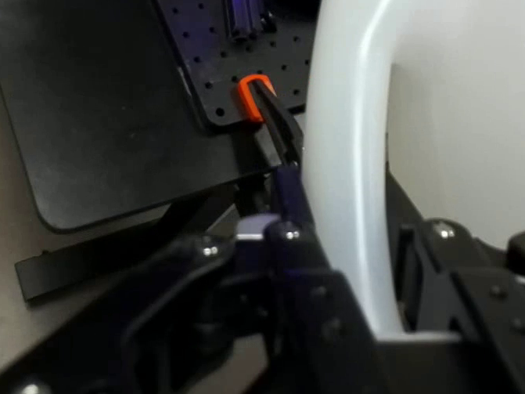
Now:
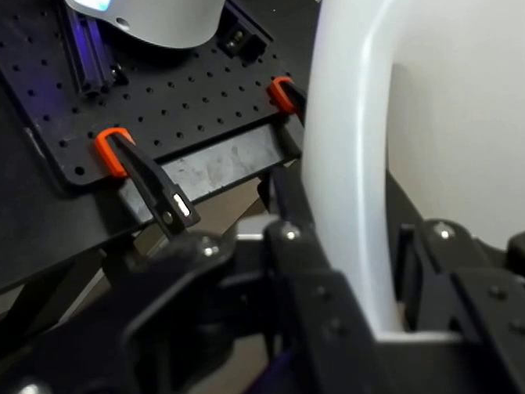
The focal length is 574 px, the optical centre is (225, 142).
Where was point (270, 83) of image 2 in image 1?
hidden
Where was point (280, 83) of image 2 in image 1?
hidden
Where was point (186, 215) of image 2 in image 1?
hidden
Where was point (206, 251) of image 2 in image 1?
on the gripper
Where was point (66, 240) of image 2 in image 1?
[202, 173]
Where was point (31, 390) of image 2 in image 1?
on the gripper
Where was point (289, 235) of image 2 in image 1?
on the gripper
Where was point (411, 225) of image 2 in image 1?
on the gripper
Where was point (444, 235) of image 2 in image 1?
on the gripper
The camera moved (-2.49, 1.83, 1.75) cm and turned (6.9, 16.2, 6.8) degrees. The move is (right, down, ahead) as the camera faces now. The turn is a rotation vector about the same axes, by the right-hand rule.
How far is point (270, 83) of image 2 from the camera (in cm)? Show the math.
Same point in image 1: hidden, so can't triangulate
Estimated depth: about 58.7 cm
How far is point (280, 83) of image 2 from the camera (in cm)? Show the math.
Same point in image 1: hidden, so can't triangulate
Estimated depth: about 59.1 cm
